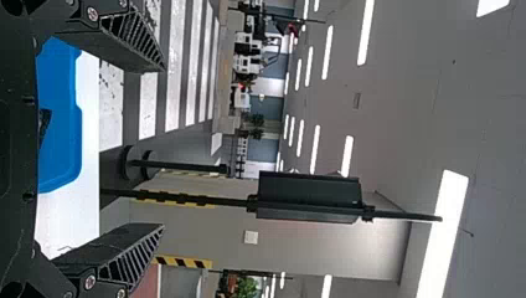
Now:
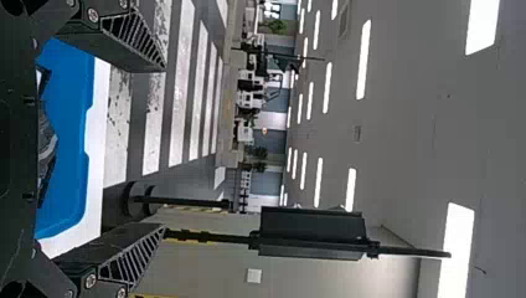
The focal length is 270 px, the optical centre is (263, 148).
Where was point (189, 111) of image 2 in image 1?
[184, 75]
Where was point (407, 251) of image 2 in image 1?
[399, 215]
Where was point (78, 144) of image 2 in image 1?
[70, 98]
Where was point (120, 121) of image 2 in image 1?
[114, 82]
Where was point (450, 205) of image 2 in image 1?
[445, 172]
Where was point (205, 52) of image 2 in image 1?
[200, 12]
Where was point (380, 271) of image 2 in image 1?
[373, 233]
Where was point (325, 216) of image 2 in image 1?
[322, 181]
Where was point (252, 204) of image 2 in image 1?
[248, 170]
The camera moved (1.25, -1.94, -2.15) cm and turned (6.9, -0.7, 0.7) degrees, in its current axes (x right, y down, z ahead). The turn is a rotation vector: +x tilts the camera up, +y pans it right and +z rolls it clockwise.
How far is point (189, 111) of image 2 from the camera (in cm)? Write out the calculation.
Match in image 1: (184, 75)
Lens distortion: small
Without the rotation = (184, 75) rotated by (-6.9, 0.7, -0.7) degrees = (189, 110)
Shift in y = 110 - 111 = -1 px, too small to triangulate
Estimated depth ≈ 402.0 cm
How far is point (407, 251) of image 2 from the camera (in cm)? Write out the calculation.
Match in image 1: (399, 215)
Lens distortion: small
Without the rotation = (399, 215) rotated by (-6.9, 0.7, -0.7) degrees = (410, 250)
Shift in x = 410 - 407 = 3 px, too small to triangulate
Estimated depth ≈ 172.1 cm
